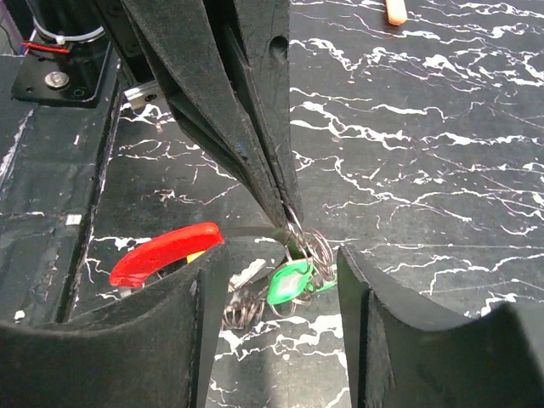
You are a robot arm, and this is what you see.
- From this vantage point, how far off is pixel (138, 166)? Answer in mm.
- 323 mm.
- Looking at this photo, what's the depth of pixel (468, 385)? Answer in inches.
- 1.6 in.
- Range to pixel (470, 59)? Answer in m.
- 0.457 m.
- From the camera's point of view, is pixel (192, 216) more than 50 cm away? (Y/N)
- N.
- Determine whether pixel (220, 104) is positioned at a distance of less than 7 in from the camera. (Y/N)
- Y.
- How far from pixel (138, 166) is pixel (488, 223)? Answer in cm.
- 32.1 cm.
